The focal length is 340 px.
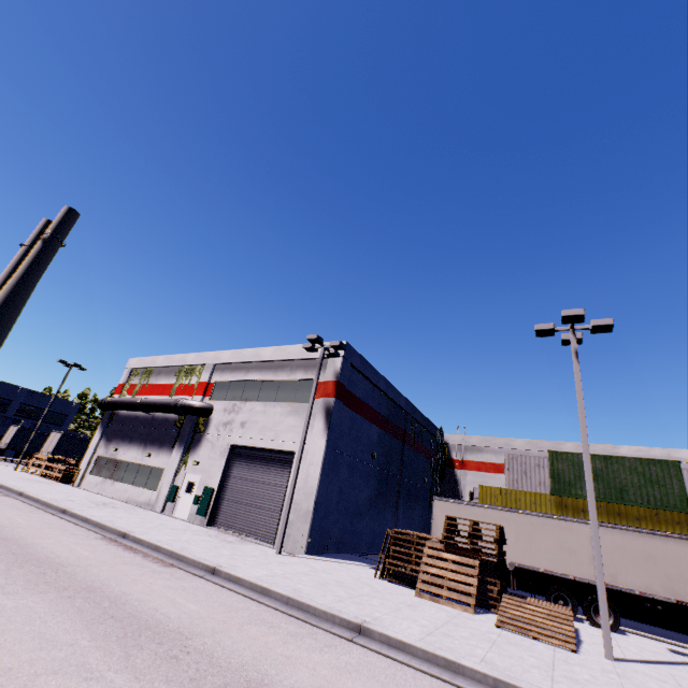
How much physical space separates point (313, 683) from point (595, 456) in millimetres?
22356

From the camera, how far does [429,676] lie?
6.60m

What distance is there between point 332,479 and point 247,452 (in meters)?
5.70

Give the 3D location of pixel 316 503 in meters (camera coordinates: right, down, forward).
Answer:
(-1.33, 7.74, 16.67)

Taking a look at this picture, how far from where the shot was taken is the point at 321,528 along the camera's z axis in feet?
56.7

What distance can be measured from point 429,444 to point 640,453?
1693cm

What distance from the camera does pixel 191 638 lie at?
6.29m

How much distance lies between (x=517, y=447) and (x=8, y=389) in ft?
236

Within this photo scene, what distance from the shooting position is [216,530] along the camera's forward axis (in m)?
18.6

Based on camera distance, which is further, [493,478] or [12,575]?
[493,478]

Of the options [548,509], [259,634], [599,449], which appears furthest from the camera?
[599,449]

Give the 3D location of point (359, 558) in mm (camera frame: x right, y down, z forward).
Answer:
(806, 11085, 17781)

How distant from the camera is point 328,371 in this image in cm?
1977

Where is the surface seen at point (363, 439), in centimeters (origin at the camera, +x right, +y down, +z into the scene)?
(126, 601, 2172)

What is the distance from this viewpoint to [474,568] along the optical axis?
12.1 metres

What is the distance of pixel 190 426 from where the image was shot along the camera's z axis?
76.8 feet

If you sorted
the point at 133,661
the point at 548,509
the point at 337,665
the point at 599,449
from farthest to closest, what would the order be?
1. the point at 599,449
2. the point at 548,509
3. the point at 337,665
4. the point at 133,661

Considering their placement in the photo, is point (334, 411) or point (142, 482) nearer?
point (334, 411)

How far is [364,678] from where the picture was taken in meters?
6.04

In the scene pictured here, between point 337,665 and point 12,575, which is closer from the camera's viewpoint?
point 337,665

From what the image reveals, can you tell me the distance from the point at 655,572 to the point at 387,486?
1402 cm

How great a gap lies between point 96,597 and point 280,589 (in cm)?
426

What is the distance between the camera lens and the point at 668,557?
48.8 feet
